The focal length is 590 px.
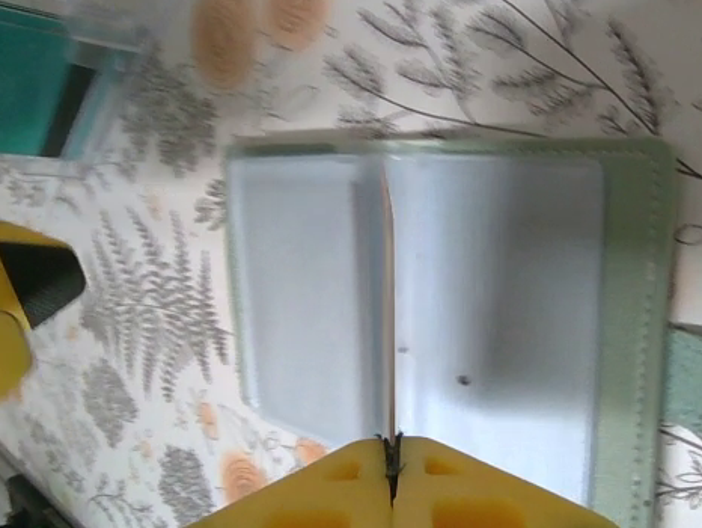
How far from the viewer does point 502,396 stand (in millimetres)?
154

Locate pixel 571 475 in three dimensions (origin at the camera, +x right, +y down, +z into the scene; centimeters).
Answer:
(5.5, 5.3, 14.4)

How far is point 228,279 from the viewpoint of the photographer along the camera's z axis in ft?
0.802

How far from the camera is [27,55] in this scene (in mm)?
253

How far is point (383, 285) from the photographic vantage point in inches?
6.92

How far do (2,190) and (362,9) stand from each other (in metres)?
0.362

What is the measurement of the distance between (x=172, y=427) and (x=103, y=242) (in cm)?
10.5

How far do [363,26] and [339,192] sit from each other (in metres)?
0.049

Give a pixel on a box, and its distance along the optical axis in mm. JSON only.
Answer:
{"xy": [35, 79], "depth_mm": 266}

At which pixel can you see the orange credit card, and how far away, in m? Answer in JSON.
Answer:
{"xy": [387, 322], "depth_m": 0.177}

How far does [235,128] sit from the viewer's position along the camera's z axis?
0.223 metres

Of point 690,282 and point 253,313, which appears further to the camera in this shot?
point 253,313

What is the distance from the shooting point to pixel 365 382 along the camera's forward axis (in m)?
0.188

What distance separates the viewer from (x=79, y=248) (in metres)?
0.348

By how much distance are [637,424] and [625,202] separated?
1.98 inches

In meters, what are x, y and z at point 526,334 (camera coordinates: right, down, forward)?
(0.044, 0.018, 0.146)

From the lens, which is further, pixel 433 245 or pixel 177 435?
pixel 177 435

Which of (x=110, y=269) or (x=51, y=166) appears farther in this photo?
(x=51, y=166)

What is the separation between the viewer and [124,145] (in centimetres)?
28.7
